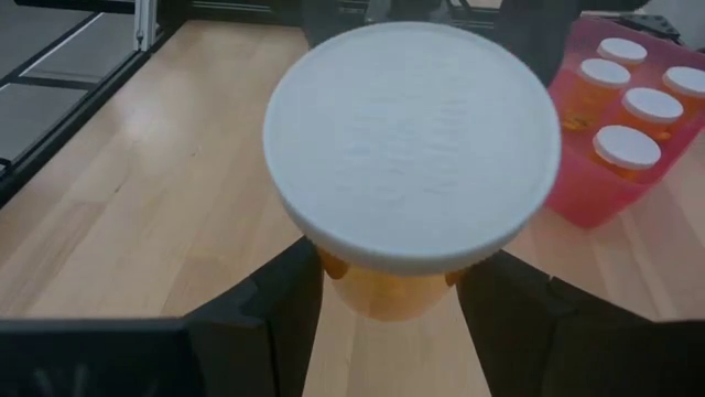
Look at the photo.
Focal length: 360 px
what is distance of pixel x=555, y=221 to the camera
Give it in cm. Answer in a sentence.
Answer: Looking through the camera, pixel x=555, y=221 is about 32.0 centimeters away.
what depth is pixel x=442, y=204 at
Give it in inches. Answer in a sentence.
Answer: Pixel x=442, y=204 lies at roughly 1.9 inches from the camera.
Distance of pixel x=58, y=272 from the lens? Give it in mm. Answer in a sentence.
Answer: From the viewpoint of this photo, pixel x=58, y=272 is 272 millimeters away.
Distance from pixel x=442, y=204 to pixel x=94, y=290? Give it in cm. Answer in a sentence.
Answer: In the real scene, pixel x=94, y=290 and pixel x=442, y=204 are separated by 30.4 centimeters, point to point.
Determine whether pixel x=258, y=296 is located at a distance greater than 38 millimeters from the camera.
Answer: Yes.
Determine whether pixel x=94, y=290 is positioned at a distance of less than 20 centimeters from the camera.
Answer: No.
